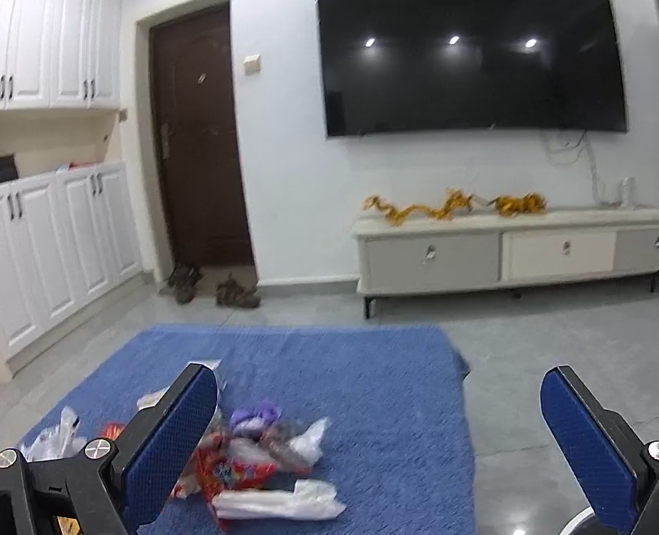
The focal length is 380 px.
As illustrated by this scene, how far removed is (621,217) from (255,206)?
6.068ft

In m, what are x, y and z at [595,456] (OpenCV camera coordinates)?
(0.064, 0.049, 0.069)

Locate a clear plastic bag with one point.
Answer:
(279, 501)

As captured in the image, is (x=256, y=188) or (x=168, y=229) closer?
(x=256, y=188)

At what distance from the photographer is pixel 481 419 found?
3.202 feet

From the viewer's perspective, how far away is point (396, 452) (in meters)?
0.369

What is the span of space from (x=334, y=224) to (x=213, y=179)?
1.202 m

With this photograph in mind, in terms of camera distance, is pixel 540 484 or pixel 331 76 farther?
pixel 331 76

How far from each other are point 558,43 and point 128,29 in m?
2.836

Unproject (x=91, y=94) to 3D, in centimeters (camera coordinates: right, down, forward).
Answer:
(-166.8, -114.2, 203.4)

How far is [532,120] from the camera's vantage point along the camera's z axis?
150.7 centimetres

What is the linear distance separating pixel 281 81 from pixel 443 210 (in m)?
1.022

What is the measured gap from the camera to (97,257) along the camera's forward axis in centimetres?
222.9

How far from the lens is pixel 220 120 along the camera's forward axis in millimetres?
2483

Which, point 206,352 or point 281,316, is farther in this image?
point 281,316

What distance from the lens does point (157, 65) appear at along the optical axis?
2441mm

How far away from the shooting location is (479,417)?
98.8 centimetres

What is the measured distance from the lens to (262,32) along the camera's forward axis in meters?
1.671
